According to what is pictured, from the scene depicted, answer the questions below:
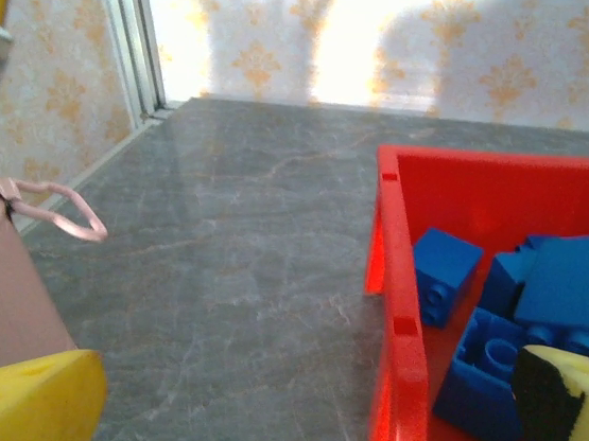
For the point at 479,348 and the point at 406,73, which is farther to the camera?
the point at 406,73

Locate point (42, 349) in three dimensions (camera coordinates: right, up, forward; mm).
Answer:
(-100, -51, 166)

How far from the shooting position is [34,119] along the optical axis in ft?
1.238

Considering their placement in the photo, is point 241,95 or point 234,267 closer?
point 234,267

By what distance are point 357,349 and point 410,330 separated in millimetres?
94

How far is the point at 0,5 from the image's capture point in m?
0.131

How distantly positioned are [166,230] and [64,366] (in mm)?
217

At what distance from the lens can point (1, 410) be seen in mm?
67

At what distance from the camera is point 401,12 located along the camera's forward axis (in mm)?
434

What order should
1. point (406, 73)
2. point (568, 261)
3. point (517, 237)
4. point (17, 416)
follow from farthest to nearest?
point (406, 73), point (517, 237), point (568, 261), point (17, 416)

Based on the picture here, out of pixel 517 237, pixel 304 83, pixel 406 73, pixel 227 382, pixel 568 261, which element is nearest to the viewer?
pixel 568 261

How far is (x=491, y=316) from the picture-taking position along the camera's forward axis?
172 mm

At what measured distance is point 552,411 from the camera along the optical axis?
7.9 cm

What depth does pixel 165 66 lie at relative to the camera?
1.728 ft

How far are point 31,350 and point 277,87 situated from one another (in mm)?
419

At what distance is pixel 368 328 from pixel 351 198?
12.8 cm

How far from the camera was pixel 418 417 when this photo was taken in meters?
0.112

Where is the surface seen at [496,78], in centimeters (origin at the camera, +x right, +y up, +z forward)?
(22.1, 15.5, 45.1)

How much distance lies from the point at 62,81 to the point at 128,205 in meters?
0.182

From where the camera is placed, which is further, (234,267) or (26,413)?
(234,267)

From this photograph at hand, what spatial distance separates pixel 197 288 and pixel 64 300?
2.99 inches

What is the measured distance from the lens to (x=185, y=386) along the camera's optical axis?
197 mm

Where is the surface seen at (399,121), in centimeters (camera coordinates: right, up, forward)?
(11.5, 10.8, 45.2)
